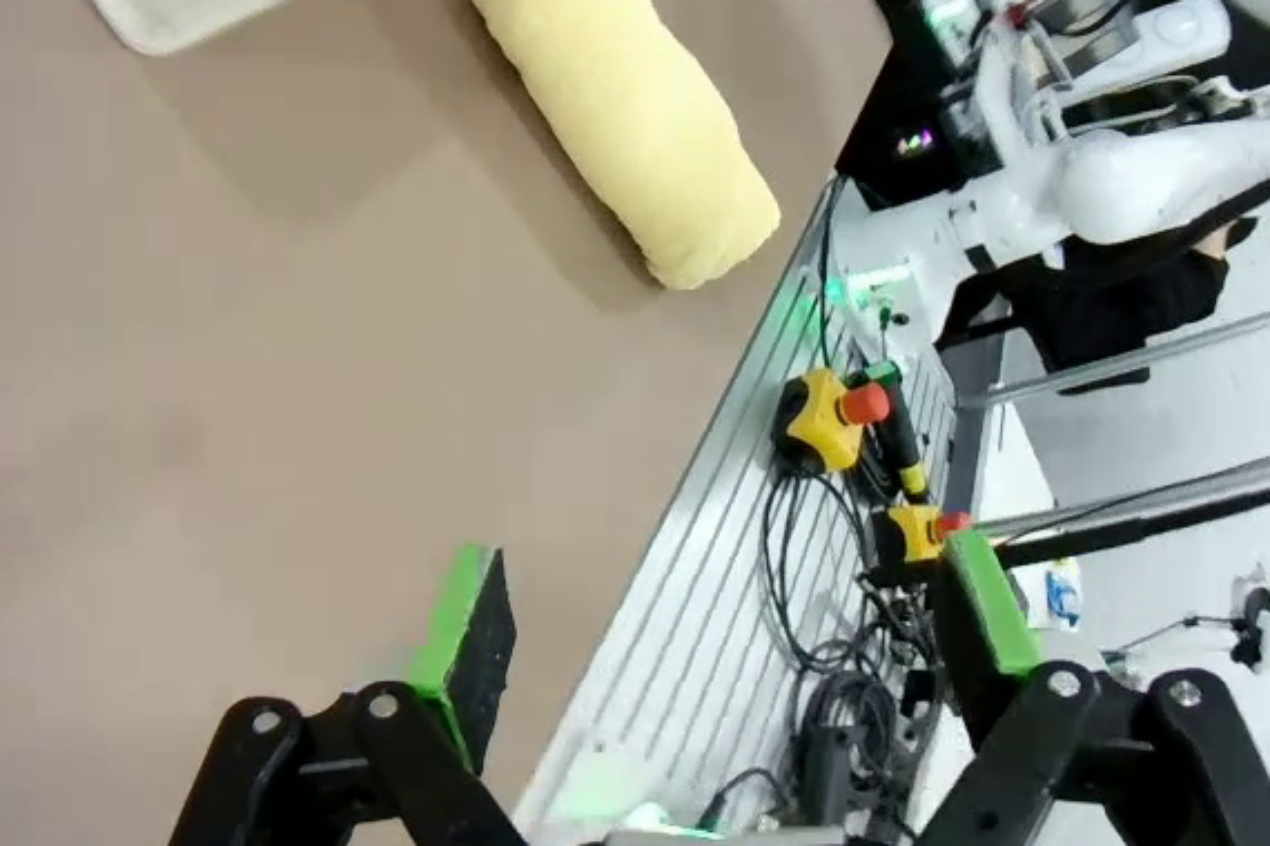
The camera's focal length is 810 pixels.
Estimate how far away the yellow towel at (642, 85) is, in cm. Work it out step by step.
True size ≈ 8.2 cm
Edges: (559, 141), (689, 55)
Size in pixels = √((689 - 559)² + (141 - 55)²) = 156 px
Distance = focal length × true size / size in pixels = 810 × 8.2 / 156 = 42.6 cm
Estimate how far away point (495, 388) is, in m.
0.35
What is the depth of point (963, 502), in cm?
109.4
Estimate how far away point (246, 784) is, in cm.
7.8
